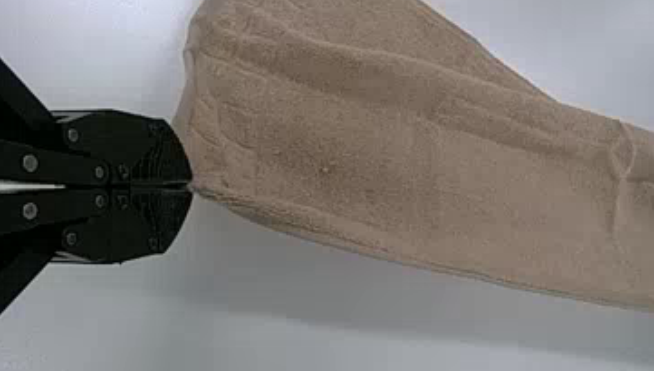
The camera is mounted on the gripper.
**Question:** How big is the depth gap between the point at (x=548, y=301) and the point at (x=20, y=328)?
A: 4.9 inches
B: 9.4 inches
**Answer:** A

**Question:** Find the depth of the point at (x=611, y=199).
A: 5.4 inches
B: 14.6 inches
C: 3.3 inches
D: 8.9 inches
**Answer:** B

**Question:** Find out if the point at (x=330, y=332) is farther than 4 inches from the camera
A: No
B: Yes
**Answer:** B

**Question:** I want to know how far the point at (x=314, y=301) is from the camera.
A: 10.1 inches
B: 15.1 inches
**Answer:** A

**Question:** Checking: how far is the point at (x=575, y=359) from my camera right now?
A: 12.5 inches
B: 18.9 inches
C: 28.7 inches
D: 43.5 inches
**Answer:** A

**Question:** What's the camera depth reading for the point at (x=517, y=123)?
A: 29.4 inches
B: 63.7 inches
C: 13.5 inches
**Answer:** C

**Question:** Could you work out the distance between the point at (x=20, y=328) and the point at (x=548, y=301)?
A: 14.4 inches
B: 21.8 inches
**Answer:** A

